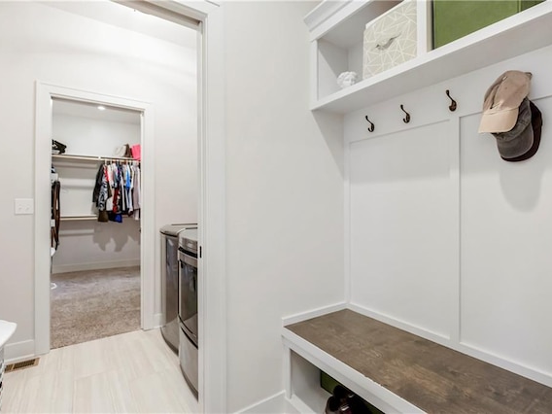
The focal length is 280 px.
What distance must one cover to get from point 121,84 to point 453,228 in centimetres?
281

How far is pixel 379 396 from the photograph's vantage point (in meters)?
1.06

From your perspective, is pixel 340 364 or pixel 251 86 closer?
pixel 340 364

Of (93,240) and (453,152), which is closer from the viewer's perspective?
(453,152)

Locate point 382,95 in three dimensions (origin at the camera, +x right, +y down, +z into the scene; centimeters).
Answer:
(57, -59, 152)

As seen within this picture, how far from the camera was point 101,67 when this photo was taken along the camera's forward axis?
2.43 meters

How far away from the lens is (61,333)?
7.93 ft

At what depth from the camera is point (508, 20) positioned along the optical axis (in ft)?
3.12

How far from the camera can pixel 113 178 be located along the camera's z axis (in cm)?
439

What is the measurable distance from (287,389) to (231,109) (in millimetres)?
1522

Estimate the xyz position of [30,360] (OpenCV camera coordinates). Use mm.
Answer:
(-1831, 1141, 2029)

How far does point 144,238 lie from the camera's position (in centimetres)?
261

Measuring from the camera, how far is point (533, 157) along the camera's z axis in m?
1.12

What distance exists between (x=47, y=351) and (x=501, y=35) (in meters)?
3.26

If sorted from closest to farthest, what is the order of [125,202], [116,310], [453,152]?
[453,152], [116,310], [125,202]

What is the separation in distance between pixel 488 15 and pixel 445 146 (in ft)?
1.71

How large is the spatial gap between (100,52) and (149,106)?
1.86ft

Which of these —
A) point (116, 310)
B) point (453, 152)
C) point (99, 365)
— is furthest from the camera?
point (116, 310)

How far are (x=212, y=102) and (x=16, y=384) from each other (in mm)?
2179

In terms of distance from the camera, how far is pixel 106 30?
96.6 inches

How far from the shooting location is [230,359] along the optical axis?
1392mm

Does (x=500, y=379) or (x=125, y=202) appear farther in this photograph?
(x=125, y=202)

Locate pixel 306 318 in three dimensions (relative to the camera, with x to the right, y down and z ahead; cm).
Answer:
(18, 65, 164)
